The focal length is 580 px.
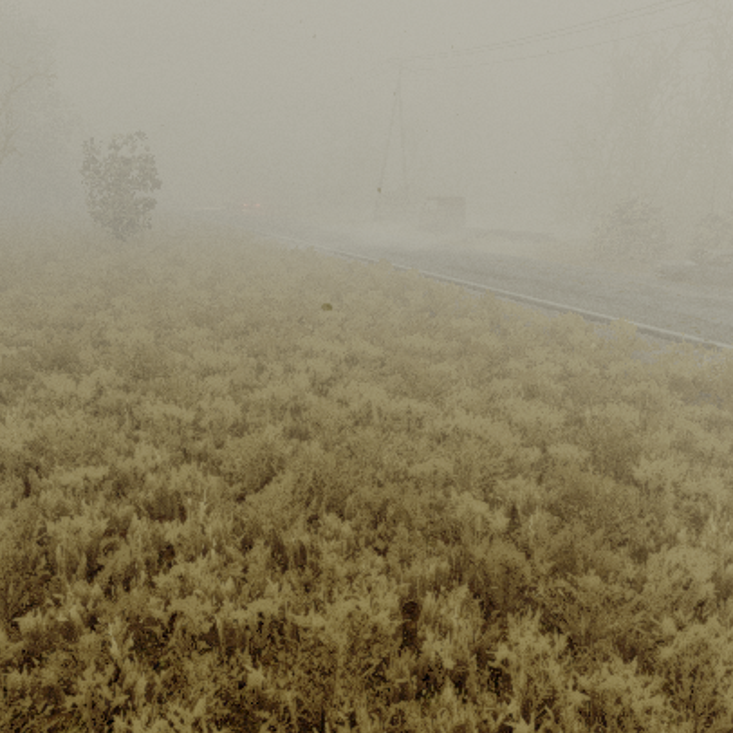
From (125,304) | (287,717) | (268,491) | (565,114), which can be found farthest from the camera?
(565,114)

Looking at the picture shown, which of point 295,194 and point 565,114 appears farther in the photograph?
point 295,194

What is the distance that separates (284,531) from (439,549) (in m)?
1.41

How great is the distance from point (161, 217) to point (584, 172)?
27420 millimetres

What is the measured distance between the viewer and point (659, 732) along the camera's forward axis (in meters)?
3.52

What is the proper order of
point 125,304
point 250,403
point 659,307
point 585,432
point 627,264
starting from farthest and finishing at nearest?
point 627,264
point 659,307
point 125,304
point 250,403
point 585,432

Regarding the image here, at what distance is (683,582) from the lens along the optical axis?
4674 mm

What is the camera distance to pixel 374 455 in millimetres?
6621

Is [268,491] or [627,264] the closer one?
[268,491]

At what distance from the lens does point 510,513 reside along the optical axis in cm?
607

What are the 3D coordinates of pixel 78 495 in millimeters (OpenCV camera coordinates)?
(-2922, 1289, 5782)

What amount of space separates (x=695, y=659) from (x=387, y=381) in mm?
5575

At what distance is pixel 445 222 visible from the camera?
3415cm

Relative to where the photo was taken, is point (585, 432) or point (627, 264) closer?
point (585, 432)

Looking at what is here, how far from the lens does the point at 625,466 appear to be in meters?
6.84

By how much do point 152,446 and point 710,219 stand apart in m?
24.6

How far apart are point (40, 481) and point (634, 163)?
2917 centimetres

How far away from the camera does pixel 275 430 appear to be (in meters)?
6.61

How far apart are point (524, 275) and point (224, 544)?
16.7 meters

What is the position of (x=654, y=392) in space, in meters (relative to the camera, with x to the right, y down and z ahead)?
(4.02, 0.33, 8.50)

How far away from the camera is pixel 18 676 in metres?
3.69

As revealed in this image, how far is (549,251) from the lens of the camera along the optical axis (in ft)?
91.5

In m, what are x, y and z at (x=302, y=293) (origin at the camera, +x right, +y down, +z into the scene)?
(-1.68, -1.92, 14.67)
